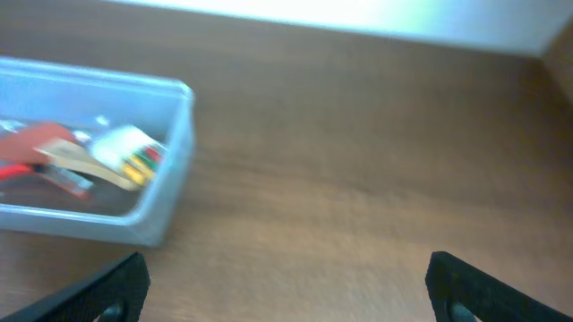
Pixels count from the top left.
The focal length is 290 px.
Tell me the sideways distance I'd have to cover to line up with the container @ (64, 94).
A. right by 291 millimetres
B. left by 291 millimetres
B. left by 291 millimetres
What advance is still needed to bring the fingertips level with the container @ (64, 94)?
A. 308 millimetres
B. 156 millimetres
A. 308 millimetres
